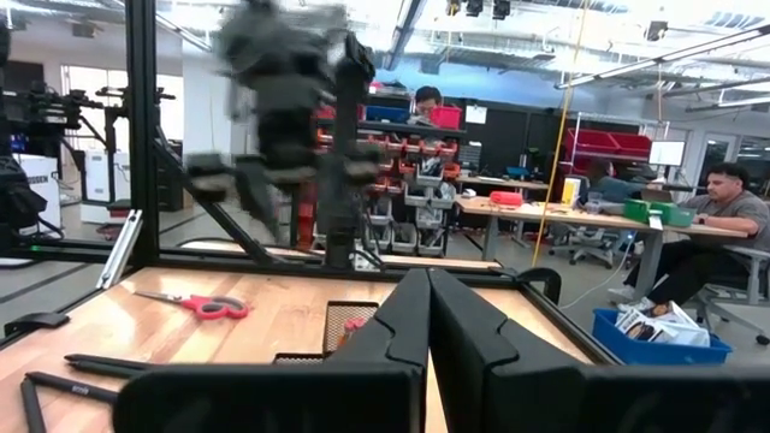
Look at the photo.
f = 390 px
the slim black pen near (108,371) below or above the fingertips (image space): below
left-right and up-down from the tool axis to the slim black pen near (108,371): left 30 cm and down 23 cm
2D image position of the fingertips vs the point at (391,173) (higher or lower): lower
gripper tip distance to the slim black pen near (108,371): 44 cm
